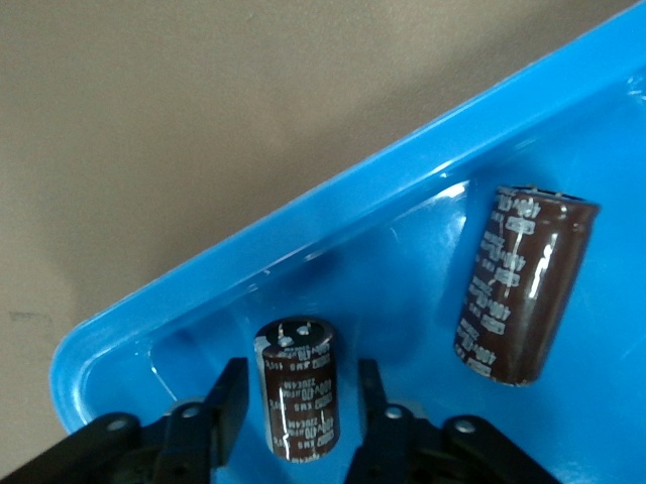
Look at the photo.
Comparing the tray at [333, 217] and the surface at [206, 453], the smaller distance from the camera belongs to the surface at [206, 453].
The estimated distance from the tray at [333, 217] to the surface at [569, 247] is 6.9 centimeters.
The estimated distance from the surface at [206, 453] to the brown capacitor at [297, 409] is 4.8 centimeters.
Comparing the brown capacitor at [297, 409] with the surface at [534, 413], the object at greater depth is the surface at [534, 413].
The surface at [254, 371] and the surface at [91, 290] sit about 7.9 centimeters from each other.
The distance separating the surface at [479, 101] and the surface at [320, 304] is roughly 9.1 centimeters.
The surface at [91, 290] is at a depth of 16.8 centimeters.
